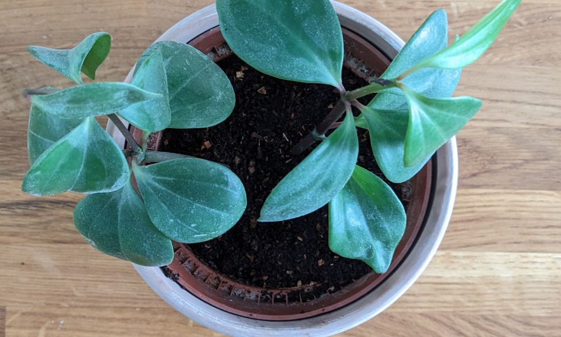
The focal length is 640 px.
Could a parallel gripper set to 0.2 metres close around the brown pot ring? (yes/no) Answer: yes
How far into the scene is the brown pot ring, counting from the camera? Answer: 0.275 metres
